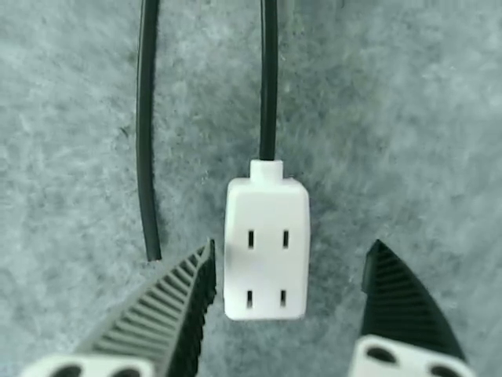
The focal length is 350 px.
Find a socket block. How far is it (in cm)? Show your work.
Pixel: (267, 235)
Edge pixels: (265, 319), (268, 161)
Apparent size = √((268 − 265)² + (319 − 161)²) = 158 px
Real size ≈ 5.6 cm
Distance from the camera = focal length × real size ÷ apparent size = 350 × 5.6 ÷ 158 = 12.4 cm
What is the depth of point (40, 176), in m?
0.135
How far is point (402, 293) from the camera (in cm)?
9.5
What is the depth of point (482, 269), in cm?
14.9
